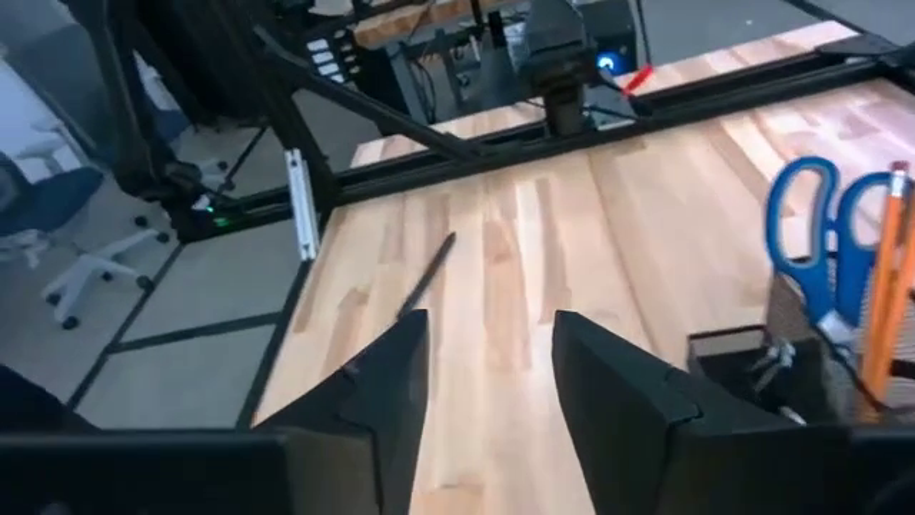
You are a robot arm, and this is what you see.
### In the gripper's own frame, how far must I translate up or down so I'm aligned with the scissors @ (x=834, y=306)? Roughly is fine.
down: 7 centimetres

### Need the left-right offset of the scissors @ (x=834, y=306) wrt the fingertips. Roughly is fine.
right: 21 centimetres

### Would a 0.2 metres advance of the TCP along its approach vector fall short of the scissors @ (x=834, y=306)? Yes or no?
no

